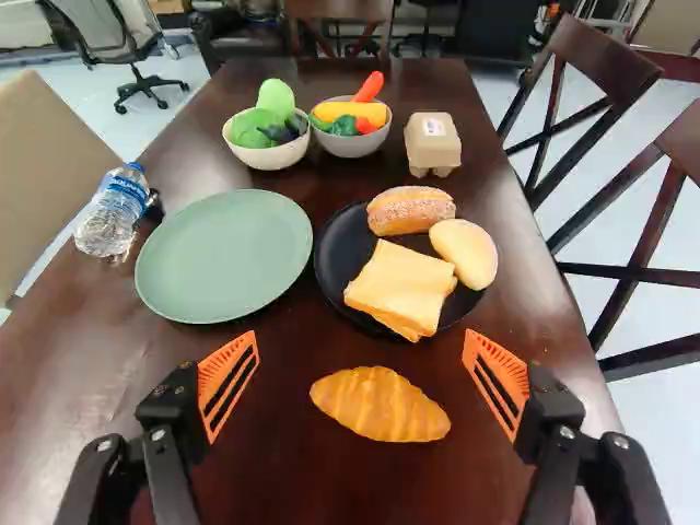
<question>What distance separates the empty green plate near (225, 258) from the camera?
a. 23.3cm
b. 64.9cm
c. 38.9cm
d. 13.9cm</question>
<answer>c</answer>
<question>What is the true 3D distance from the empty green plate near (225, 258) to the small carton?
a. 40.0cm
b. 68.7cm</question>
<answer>a</answer>
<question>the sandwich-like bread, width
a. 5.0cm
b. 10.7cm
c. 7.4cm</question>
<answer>b</answer>
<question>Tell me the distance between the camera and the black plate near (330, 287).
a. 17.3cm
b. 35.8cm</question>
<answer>b</answer>
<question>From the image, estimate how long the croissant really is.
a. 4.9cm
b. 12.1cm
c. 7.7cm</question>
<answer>b</answer>
